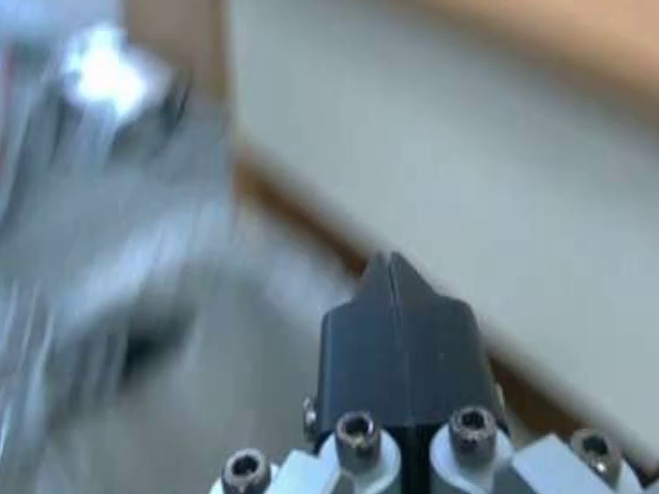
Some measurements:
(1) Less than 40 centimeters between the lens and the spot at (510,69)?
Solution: yes
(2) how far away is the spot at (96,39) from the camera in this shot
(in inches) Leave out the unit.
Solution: 46.0
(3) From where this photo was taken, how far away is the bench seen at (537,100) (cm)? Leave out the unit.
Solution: 30.0
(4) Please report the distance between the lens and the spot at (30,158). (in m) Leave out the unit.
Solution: 0.933
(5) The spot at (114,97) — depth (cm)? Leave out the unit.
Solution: 101.7
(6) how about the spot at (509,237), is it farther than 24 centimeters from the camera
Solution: yes
